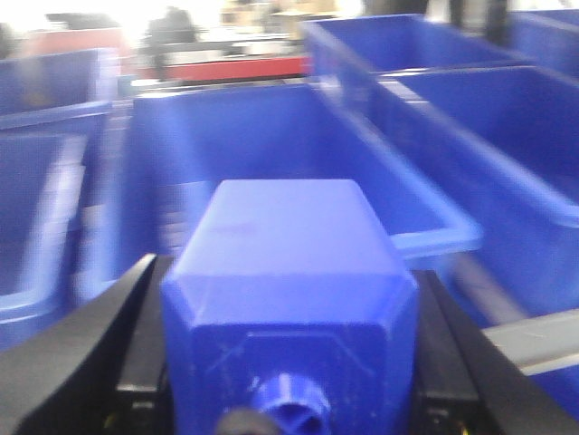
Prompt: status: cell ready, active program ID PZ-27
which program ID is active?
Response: Program ID PZ-27

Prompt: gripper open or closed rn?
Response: I can't tell for sure, since no clearly separated fingers or jaws are visible around the blue part at the bottom.

Prompt: How long would a straight line from point (128, 286) to the long blue bin at pixel (272, 136) be? Give it in centimetres. A rough figure will do. Answer in JSON.
Response: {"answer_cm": 72}

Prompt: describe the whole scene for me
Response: A shiny blue faceted part fills the lower middle of the view, with dark hardware on either side of it. Behind it are several open blue bins, slightly out of focus. Further back there's a blurry background with a red strip and some dark shapes.

Prompt: Estimate how far from the lens point (145, 120) is. Give it in centimetres. A rough figure will do. Answer in JSON.
Response: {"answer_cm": 74}

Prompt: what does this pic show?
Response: A wrist camera view with a glossy blue faceted part up close and several open blue bins behind it.

